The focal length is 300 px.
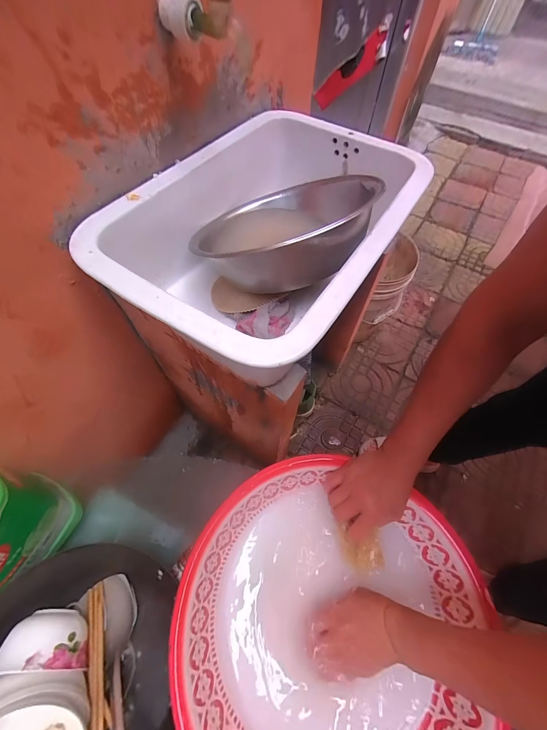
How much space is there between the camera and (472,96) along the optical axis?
1.879m

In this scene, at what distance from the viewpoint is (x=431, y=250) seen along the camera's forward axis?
1505 millimetres

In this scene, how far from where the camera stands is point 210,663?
0.385 m

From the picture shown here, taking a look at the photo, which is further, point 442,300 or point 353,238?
point 442,300

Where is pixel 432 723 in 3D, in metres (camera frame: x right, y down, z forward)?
(0.195, 0.438, 0.365)

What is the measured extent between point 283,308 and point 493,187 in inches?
77.91

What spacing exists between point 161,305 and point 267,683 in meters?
0.515

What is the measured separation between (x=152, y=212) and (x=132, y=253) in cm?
7.6

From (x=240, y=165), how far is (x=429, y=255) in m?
1.229

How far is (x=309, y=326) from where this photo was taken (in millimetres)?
372

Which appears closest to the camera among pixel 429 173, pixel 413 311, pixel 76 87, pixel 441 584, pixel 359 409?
pixel 76 87

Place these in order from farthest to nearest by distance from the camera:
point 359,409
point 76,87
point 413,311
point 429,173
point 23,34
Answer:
point 413,311 > point 359,409 > point 429,173 > point 76,87 > point 23,34

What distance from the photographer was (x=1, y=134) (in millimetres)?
328

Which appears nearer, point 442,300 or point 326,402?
point 326,402

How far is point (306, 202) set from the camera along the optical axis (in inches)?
25.35

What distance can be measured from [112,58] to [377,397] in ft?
3.604

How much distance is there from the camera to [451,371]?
0.348 metres

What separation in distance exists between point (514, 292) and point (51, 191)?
561 millimetres

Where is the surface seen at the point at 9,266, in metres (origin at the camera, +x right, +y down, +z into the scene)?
(-0.351, -0.131, 0.397)

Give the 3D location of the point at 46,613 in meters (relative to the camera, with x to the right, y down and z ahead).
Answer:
(-0.301, 0.330, 0.397)

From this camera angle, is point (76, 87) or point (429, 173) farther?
point (429, 173)

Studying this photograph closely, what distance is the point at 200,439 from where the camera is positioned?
100.2 centimetres

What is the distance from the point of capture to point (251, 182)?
2.197ft
